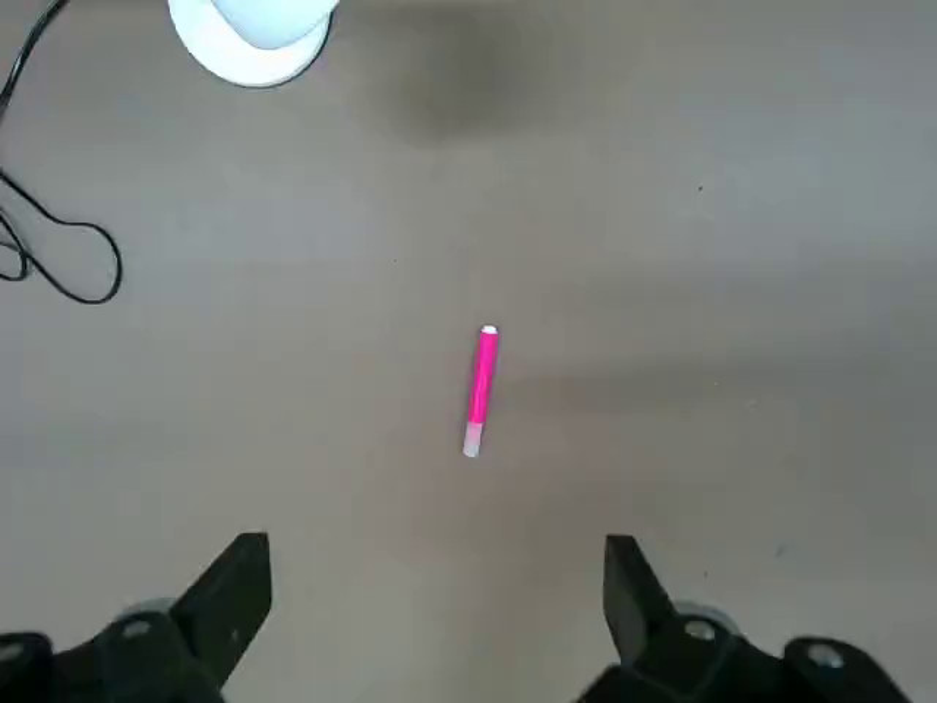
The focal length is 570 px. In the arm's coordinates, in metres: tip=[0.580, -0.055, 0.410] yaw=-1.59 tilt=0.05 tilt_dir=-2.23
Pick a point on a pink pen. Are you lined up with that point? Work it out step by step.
Pink pen: at (480, 388)
Where the gripper would land: (453, 346)
Error right in the image: about 0.027 m
Error up in the image: about -0.040 m
Image right, in the arm's axes = (cos(yaw), sin(yaw)) = (cos(-1.59), sin(-1.59)) = (-0.019, -1.000)
Image up, in the arm's axes = (-sin(yaw), cos(yaw)) = (1.000, -0.019)
Move = error right * image right + error up * image up = 0.027 * (-0.019, -1.000) + (-0.040) * (1.000, -0.019) = (-0.041, -0.026) m
New position = tip + move = (0.580, -0.055) + (-0.041, -0.026) = (0.539, -0.081) m
Length of the move = sqrt((-0.041)^2 + (-0.026)^2) = 0.049 m
Lined up (within 0.02 m)? 0.049 >= 0.02, so no
